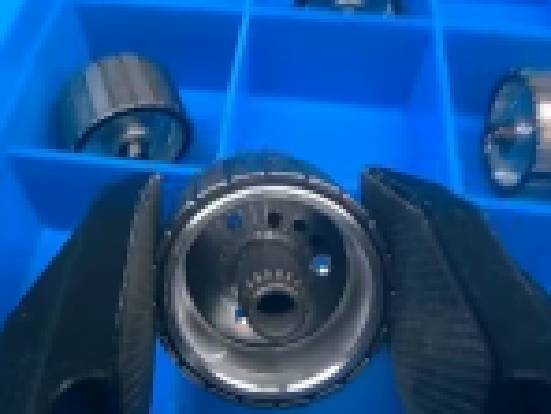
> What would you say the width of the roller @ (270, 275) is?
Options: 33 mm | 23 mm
33 mm
